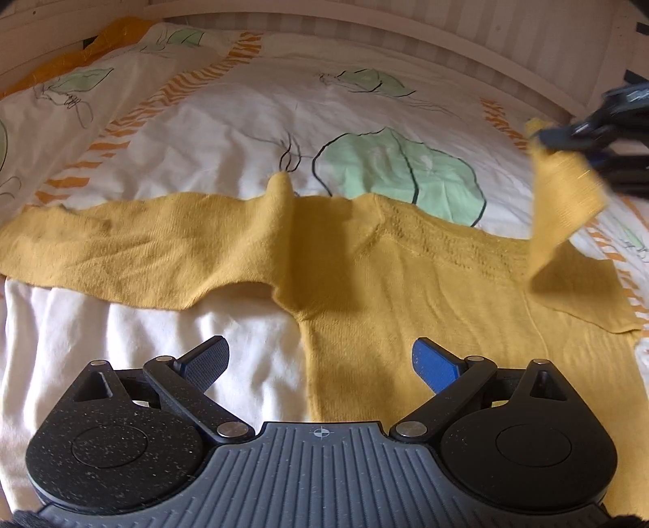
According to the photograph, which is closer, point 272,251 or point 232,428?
point 232,428

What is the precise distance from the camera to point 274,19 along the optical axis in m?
0.756

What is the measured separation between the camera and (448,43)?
74.1 centimetres

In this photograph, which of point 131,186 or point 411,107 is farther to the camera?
point 411,107

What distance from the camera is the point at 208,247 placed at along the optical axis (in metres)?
0.210

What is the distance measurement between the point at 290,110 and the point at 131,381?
0.480m

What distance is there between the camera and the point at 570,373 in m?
0.180

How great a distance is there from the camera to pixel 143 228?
212mm

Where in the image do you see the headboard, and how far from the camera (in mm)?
[466, 44], 726 mm

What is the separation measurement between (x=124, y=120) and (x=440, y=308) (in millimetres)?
506

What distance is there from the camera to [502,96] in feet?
2.725

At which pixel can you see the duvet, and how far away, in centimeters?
[227,134], 34.6 centimeters

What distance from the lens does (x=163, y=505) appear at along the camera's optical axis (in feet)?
0.114

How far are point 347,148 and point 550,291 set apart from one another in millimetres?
305

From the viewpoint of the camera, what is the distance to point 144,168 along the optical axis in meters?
0.278

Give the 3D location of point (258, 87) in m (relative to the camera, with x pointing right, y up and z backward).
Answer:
(-0.125, 0.367, -0.519)

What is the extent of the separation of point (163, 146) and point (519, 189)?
0.511 meters

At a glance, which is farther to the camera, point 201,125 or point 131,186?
point 201,125

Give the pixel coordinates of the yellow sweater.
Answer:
[365, 284]

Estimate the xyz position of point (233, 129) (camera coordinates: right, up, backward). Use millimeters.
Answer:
(-115, 187, -359)
